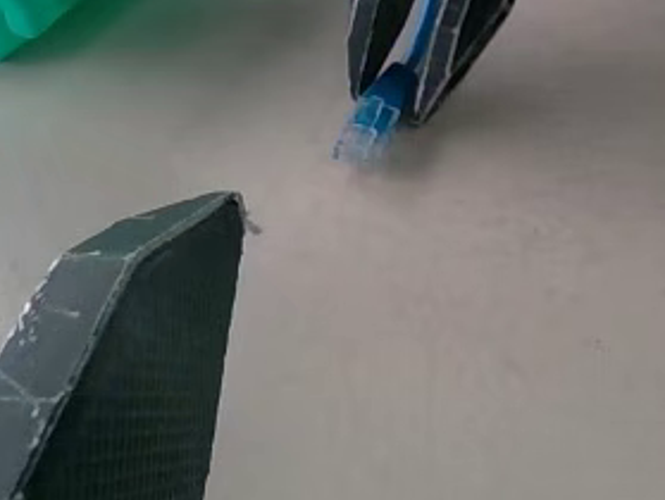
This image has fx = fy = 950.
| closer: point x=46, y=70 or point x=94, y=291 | Point x=94, y=291. |
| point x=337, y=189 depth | 238 mm. |
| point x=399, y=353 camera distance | 203 mm. |
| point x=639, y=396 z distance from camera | 192 mm. |
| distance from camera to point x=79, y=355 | 69 mm. |
